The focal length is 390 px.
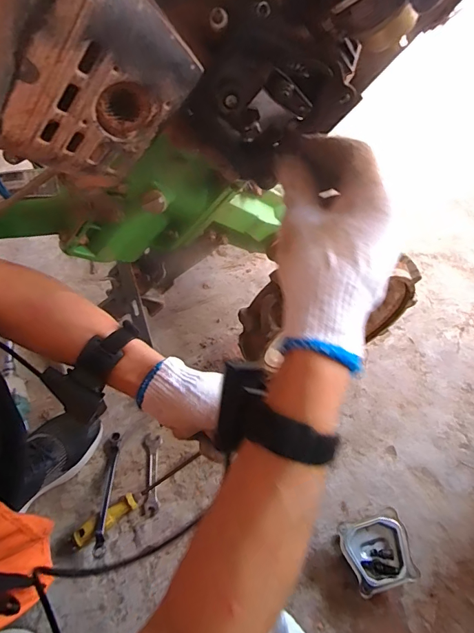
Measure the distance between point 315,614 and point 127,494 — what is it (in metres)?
0.38

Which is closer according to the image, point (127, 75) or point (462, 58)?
point (127, 75)

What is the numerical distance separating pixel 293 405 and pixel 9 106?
232mm

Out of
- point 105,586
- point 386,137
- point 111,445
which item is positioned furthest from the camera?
point 386,137

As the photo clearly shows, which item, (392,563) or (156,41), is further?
(392,563)

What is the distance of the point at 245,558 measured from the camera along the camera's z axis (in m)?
0.24

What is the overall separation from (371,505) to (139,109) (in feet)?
2.51

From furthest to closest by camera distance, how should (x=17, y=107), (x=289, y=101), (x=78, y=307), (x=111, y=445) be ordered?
1. (x=111, y=445)
2. (x=78, y=307)
3. (x=289, y=101)
4. (x=17, y=107)

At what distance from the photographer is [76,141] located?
0.23 meters

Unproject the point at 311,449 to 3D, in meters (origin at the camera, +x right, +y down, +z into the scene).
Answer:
(0.047, 0.084, 0.244)

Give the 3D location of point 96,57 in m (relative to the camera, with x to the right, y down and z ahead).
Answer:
(-0.072, -0.132, 0.197)

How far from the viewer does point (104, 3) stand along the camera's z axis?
0.597 feet

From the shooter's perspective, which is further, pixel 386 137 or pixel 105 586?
pixel 386 137

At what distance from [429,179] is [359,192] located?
3.242 ft

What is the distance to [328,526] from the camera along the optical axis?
2.352 ft

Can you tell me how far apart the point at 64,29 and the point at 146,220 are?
39.5cm

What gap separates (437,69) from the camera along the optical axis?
1.10 m

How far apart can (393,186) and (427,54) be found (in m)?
0.40

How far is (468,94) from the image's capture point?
3.665 feet

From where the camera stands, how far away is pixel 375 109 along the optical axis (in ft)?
3.51

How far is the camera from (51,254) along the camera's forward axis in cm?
97.2

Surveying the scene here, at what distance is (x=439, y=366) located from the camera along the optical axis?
0.87m

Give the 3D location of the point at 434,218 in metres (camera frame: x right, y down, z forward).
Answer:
(0.539, -0.266, 1.055)
